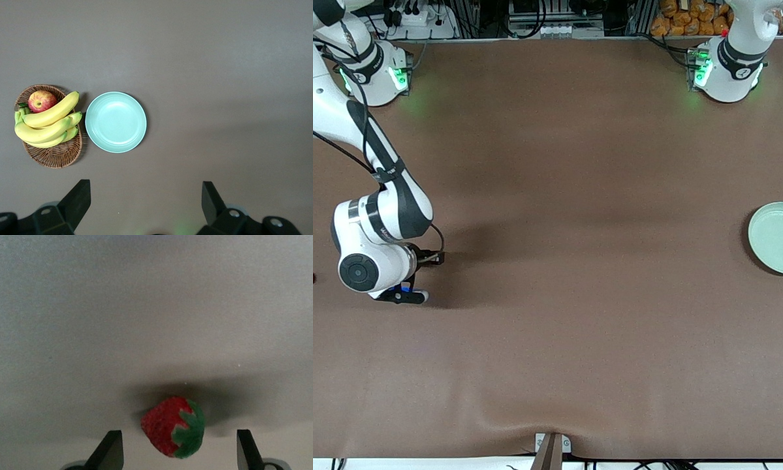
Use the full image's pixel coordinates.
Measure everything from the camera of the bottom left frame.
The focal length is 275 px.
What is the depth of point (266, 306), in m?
0.135
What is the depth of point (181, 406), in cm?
14.8
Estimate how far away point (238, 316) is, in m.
0.137
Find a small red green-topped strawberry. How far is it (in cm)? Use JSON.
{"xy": [174, 428], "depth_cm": 14.2}
